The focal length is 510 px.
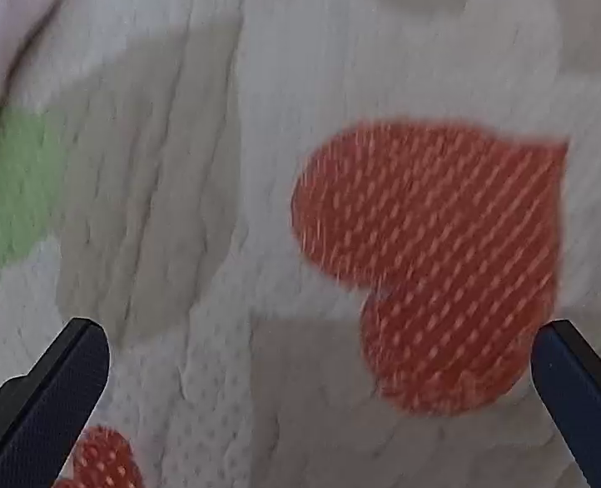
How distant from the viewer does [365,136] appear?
162 millimetres

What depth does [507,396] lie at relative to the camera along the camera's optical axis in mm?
124

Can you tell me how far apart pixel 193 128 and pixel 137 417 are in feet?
0.33

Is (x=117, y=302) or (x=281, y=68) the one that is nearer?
(x=117, y=302)

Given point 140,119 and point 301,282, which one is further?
point 140,119

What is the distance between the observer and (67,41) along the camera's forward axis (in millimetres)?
206

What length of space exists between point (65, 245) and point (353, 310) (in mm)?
102

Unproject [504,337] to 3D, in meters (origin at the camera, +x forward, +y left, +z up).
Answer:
(0.130, -0.055, -0.027)

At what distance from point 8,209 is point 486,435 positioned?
18.4 centimetres

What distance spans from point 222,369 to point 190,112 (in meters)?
0.09

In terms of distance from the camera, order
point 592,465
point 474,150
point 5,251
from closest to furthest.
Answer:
point 592,465 → point 474,150 → point 5,251

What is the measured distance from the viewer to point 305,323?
0.14m

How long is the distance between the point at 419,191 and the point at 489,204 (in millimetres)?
22

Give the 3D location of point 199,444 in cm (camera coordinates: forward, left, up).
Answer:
(13.6, 2.9, -5.7)

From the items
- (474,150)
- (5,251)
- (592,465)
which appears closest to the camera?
(592,465)

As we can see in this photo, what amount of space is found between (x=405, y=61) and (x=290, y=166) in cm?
5.7

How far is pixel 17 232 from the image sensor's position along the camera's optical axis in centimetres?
17.5

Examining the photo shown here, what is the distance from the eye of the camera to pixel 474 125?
0.510 ft

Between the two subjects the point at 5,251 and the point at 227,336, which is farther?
the point at 5,251

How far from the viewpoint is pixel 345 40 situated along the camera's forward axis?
17.7cm

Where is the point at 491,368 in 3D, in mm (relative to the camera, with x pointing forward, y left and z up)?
(128, -50, -34)

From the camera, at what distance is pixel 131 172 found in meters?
0.17

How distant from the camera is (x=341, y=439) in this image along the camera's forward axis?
0.13m
